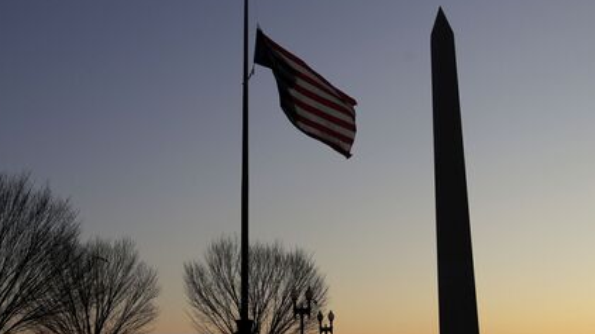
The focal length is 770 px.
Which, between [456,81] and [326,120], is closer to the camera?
[326,120]

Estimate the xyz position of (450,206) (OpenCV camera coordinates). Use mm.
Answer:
(4247, 1094, 21557)

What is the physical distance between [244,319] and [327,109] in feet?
21.8

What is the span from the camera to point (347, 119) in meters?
18.4

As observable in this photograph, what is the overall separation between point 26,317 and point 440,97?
21.9 meters

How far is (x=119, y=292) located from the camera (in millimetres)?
50881

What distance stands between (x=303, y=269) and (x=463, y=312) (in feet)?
124

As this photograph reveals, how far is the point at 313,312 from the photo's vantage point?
62.1 metres

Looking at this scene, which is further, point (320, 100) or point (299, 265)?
point (299, 265)

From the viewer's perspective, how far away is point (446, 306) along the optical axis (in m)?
21.2

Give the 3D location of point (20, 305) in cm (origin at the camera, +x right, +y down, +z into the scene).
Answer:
(-1206, 602, 3309)

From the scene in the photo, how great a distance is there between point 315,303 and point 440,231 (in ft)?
131

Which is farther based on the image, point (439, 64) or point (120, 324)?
point (120, 324)

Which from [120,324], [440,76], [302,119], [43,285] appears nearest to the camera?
[302,119]

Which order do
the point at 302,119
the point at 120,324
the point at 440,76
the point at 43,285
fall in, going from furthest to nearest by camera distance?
the point at 120,324 > the point at 43,285 > the point at 440,76 > the point at 302,119

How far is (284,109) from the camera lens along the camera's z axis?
16607 millimetres

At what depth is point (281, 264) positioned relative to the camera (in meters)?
56.8

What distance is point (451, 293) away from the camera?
832 inches

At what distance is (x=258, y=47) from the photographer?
1689cm

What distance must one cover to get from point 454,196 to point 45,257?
20267 millimetres

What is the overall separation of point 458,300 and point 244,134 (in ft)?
30.9

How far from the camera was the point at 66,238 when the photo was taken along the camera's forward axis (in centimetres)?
3622

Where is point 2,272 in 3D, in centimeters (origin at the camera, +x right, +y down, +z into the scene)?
(-1252, 449, 3217)
